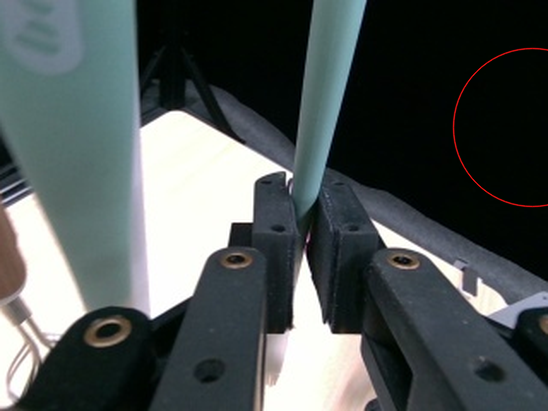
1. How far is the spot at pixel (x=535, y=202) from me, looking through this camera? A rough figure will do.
1124 millimeters
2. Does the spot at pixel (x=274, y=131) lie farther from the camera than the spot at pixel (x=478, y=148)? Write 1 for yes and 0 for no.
1
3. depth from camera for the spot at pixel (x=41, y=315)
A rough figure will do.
376 millimeters
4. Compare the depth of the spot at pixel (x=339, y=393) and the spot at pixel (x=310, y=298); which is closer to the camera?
the spot at pixel (x=339, y=393)
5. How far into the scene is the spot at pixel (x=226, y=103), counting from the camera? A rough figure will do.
1628 millimeters
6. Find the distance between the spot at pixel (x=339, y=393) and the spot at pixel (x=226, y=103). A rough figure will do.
1423 millimeters
